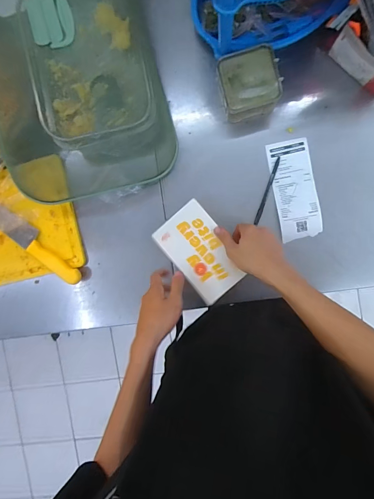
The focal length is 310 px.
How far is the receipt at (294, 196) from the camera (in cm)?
61.3
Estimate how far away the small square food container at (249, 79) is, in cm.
58.3
